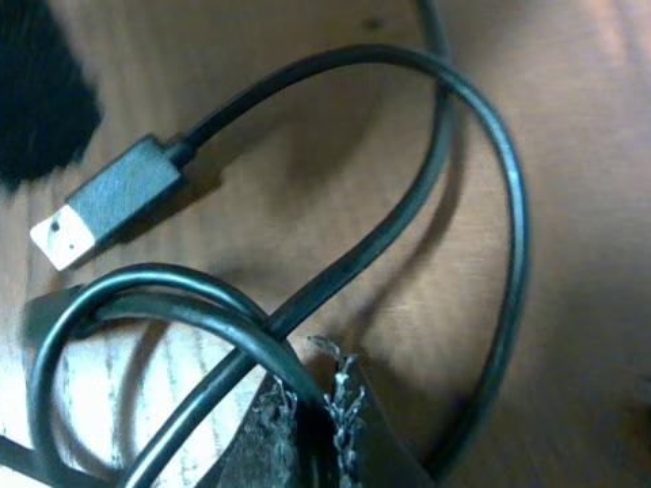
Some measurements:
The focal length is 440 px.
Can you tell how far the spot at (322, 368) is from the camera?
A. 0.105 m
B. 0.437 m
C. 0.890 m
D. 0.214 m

A

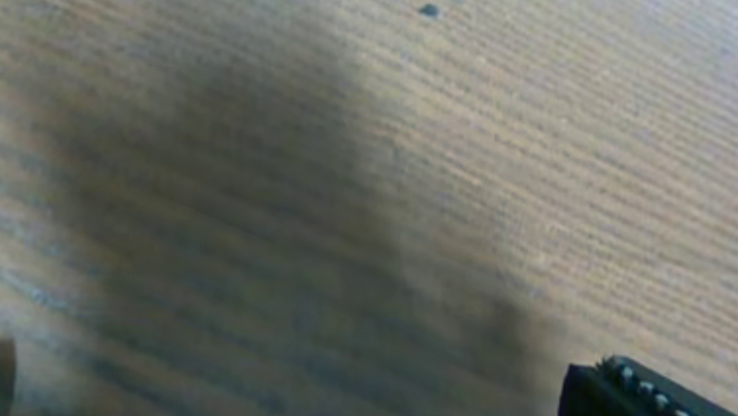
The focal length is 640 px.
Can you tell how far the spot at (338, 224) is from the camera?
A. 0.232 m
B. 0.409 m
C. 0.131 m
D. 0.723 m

C

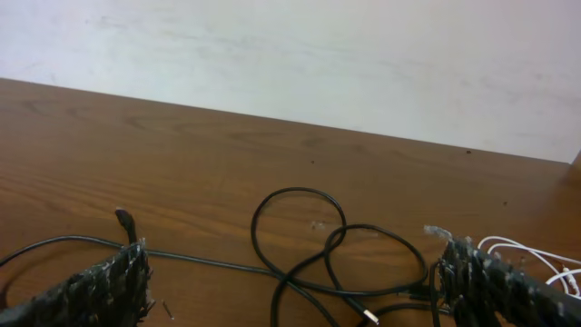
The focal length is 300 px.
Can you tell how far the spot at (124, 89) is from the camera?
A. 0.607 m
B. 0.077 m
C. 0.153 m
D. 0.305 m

A

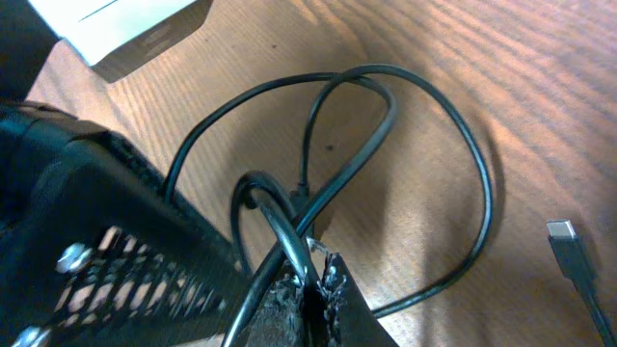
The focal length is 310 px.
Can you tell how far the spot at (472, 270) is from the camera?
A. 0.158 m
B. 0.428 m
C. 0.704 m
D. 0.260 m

A

